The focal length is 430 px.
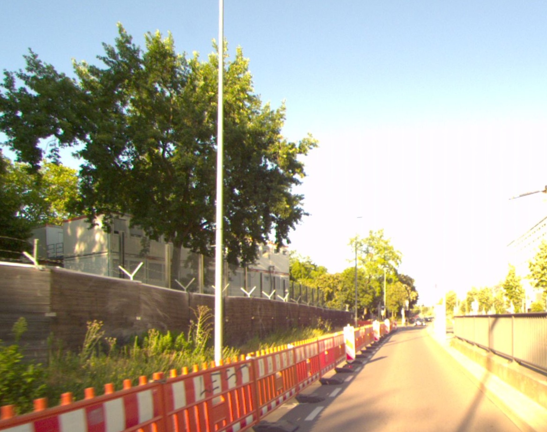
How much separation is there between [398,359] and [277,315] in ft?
24.6

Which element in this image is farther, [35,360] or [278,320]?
[278,320]

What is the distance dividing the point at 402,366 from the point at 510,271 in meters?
25.3

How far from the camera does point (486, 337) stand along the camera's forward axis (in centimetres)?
969

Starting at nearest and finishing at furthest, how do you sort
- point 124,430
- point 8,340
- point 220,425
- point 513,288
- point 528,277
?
point 124,430 < point 220,425 < point 8,340 < point 528,277 < point 513,288

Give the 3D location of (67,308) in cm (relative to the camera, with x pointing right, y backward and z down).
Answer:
(-366, -942, 185)

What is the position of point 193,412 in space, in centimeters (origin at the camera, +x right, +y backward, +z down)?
(-80, -449, 198)

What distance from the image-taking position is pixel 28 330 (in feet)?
28.3

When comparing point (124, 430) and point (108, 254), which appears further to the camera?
point (108, 254)

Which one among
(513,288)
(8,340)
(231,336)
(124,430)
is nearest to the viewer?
(124,430)

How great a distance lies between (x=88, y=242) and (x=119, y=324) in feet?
86.3

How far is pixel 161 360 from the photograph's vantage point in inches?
404

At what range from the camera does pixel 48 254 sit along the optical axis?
39.4 metres

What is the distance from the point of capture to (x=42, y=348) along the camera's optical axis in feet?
25.8

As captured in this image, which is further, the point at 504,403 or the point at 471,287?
the point at 471,287

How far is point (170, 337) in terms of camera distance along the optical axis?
11366mm

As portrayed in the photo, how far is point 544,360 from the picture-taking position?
17.1ft

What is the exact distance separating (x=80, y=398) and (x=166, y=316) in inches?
199

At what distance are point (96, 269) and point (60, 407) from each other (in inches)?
1123

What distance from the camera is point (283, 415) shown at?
729cm

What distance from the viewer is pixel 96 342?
8368 mm

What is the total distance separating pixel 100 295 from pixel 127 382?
2.40m

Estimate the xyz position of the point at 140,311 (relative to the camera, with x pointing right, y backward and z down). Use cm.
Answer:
(-299, -1143, 236)
